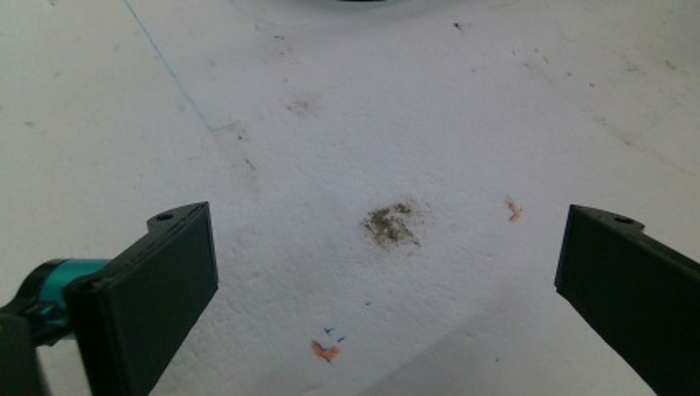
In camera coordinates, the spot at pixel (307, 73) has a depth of 18.7 centimetres.
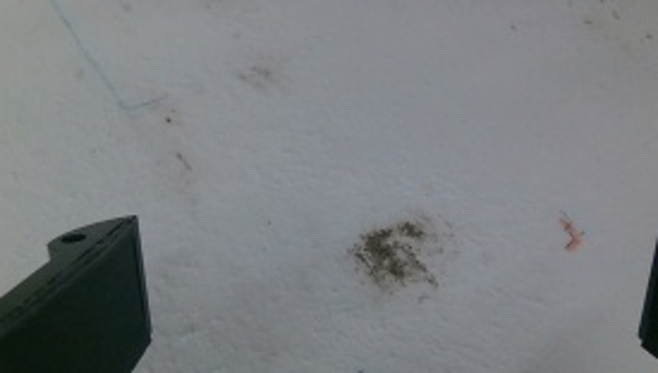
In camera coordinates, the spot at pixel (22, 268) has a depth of 12.3 centimetres.
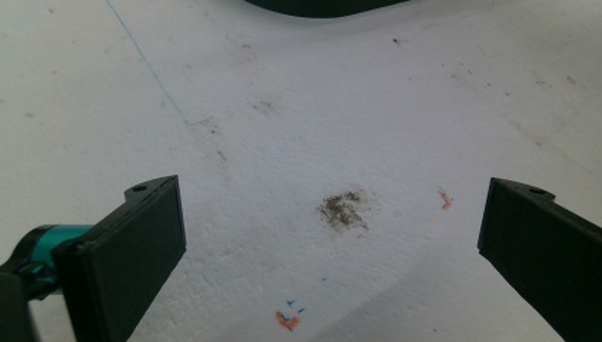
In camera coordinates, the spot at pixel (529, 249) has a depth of 7.9 centimetres.
